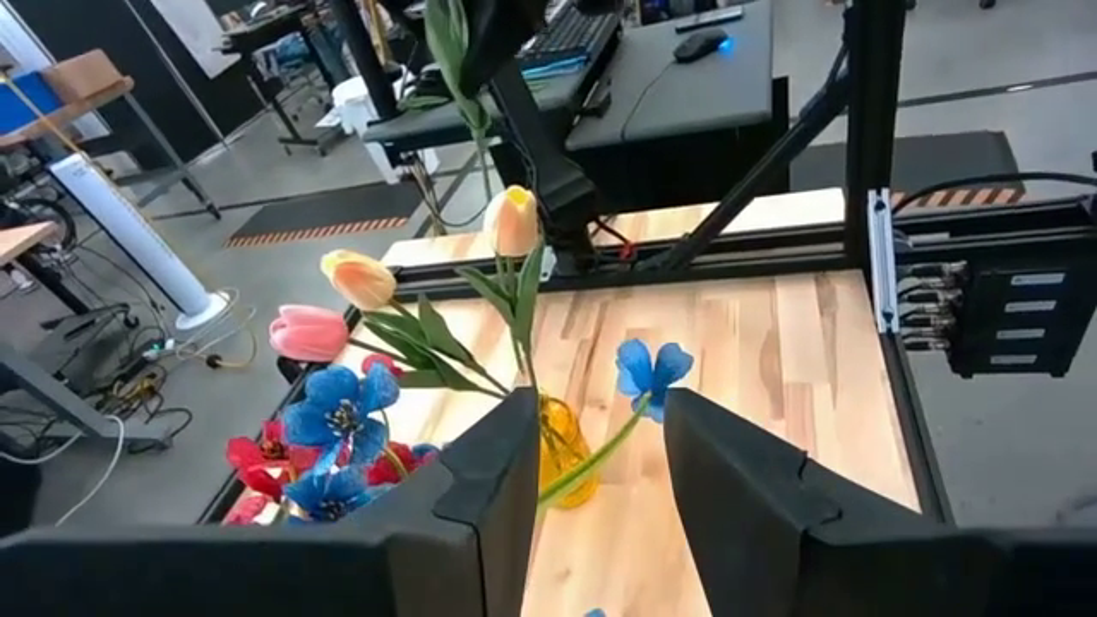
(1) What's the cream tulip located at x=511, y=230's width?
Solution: 3.2 centimeters.
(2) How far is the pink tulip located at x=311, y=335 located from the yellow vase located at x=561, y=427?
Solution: 23.2 centimeters.
